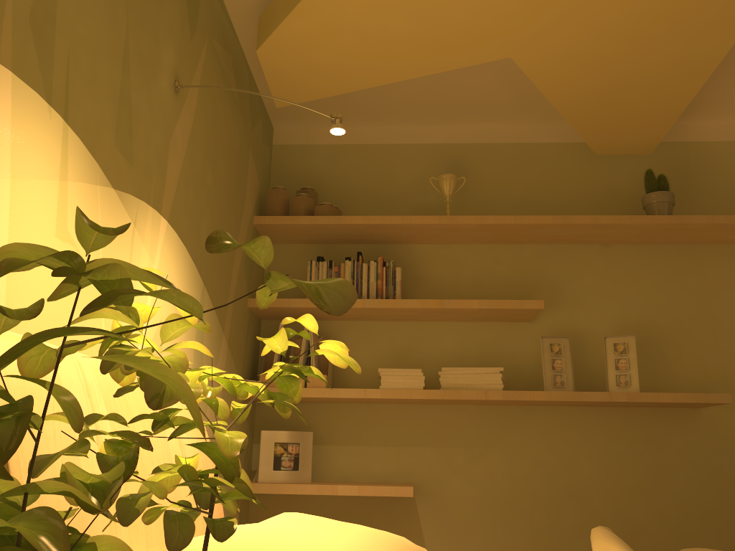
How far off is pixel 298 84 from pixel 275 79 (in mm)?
94

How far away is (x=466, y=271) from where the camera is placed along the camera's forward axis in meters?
3.19

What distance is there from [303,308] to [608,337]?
1.40m

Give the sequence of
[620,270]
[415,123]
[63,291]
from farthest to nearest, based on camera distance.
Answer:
[415,123], [620,270], [63,291]

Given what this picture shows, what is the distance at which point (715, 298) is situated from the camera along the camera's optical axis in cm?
309

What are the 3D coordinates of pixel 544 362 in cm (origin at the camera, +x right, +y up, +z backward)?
(80, -40, -289)

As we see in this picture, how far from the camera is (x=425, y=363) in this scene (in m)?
3.08

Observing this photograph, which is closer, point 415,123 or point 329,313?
point 329,313

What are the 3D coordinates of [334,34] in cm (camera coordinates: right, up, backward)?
(-12, 87, -228)

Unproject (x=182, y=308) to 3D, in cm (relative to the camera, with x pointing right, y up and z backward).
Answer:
(-11, -2, -38)

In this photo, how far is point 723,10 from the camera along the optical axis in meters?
2.13

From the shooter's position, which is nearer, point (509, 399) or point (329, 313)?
point (329, 313)

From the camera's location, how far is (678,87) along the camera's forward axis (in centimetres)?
257

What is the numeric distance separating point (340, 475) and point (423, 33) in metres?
1.95

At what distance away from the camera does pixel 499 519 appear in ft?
9.41

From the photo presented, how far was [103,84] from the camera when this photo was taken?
1.50 metres

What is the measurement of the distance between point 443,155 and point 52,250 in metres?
3.09

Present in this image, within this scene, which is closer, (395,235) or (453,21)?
(453,21)

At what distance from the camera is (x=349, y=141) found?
3.41 metres

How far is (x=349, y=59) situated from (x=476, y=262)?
4.08 feet

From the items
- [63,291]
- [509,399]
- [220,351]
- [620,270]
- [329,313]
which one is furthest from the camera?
[620,270]

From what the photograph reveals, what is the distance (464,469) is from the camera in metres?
2.93

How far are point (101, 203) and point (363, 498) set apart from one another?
196 cm
